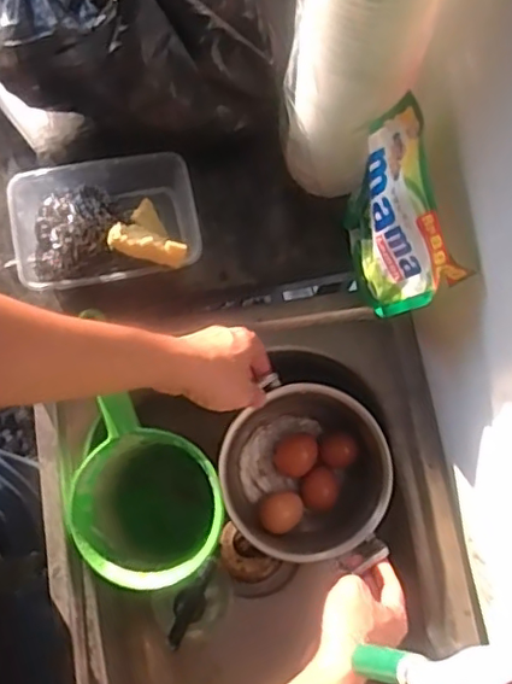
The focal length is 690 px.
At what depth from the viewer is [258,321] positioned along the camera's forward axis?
2.365ft

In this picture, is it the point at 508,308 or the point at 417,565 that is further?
the point at 417,565

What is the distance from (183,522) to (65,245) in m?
0.37

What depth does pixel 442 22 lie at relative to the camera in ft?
1.53

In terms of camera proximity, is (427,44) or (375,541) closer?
(427,44)

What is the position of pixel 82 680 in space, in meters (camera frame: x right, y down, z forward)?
(-0.161, 0.314, 0.636)

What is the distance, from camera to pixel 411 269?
55.1cm

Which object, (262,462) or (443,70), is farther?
(262,462)

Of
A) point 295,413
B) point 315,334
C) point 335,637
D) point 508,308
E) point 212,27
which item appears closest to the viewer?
point 508,308

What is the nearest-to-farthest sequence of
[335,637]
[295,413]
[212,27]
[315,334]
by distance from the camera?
1. [335,637]
2. [212,27]
3. [315,334]
4. [295,413]

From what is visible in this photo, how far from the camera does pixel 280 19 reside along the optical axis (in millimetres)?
621

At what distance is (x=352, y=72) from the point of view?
51.5 cm

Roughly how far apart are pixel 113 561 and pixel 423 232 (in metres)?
0.41

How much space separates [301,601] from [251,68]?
550 millimetres

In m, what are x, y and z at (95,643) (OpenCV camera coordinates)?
(-0.152, 0.286, 0.652)

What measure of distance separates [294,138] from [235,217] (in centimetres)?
10.6

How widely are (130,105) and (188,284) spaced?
174mm

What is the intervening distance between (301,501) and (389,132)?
0.42 metres

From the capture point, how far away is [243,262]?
27.26 inches

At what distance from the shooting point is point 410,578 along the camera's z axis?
674mm

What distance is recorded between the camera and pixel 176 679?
0.70 metres

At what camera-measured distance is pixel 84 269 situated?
0.65 meters

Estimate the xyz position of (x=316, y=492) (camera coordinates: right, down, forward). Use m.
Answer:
(0.068, 0.169, 0.774)
